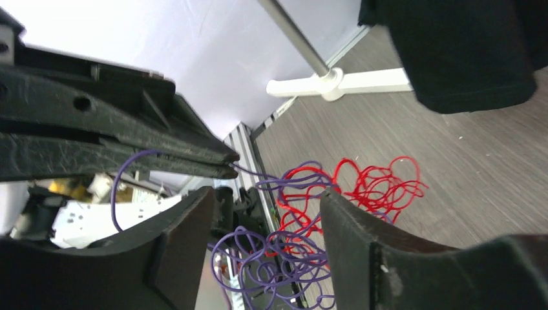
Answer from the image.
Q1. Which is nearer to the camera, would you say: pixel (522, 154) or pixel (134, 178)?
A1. pixel (522, 154)

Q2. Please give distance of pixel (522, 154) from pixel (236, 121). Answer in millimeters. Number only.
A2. 556

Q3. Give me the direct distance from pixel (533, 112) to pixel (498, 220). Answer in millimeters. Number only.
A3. 125

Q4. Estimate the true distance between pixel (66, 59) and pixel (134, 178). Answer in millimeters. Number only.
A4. 612

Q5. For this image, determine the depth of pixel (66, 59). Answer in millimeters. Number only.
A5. 160

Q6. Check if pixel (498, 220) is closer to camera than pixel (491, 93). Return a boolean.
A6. false

